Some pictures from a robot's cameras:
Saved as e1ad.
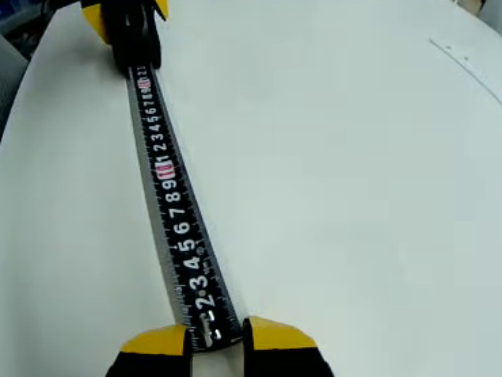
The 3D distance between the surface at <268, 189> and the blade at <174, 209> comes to 2.3 inches.
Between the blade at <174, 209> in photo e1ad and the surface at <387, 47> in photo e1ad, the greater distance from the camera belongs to the surface at <387, 47> in photo e1ad.
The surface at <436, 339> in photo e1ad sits 4.8 inches from the camera.
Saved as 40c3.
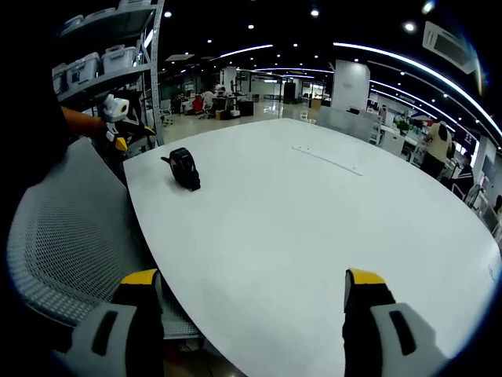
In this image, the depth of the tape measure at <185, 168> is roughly 14.2 inches.
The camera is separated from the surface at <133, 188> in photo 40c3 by 15.2 inches.
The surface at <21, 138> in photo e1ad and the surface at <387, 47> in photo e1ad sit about 16.4 inches from each other.
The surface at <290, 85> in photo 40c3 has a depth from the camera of 197.6 inches.
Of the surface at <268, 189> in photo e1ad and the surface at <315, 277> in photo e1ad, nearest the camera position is the surface at <315, 277> in photo e1ad.
